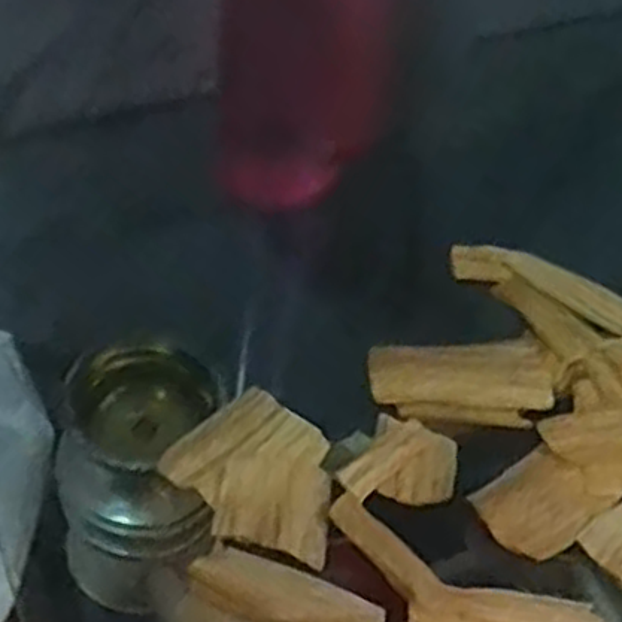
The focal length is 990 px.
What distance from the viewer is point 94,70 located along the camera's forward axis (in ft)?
1.725

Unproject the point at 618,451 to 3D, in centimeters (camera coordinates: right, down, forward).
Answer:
(12.9, 5.9, 42.1)

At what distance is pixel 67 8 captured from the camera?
0.498m

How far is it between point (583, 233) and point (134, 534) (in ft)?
1.318

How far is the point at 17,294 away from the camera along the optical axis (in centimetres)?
60.4

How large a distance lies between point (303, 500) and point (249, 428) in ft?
0.136

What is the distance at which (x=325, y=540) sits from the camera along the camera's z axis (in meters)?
0.382

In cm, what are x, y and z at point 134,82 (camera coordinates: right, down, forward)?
(-9.6, -12.4, 53.9)

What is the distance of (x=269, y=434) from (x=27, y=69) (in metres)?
0.237

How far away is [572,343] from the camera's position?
45.7cm

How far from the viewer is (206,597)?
359 millimetres

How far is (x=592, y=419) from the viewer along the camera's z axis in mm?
431

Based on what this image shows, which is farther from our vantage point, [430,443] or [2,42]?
[2,42]

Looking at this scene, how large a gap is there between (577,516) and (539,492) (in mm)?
18

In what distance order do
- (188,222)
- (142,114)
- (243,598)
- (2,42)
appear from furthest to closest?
(188,222)
(142,114)
(2,42)
(243,598)

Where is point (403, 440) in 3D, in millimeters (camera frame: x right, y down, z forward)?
(38, 54, 409)

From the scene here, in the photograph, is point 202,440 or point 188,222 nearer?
point 202,440

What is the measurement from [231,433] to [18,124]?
223mm

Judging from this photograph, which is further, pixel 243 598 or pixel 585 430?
pixel 585 430

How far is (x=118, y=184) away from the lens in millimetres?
592

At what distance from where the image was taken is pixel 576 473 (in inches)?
16.32

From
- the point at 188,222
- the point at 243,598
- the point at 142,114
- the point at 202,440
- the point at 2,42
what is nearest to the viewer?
the point at 243,598

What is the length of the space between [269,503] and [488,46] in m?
0.406
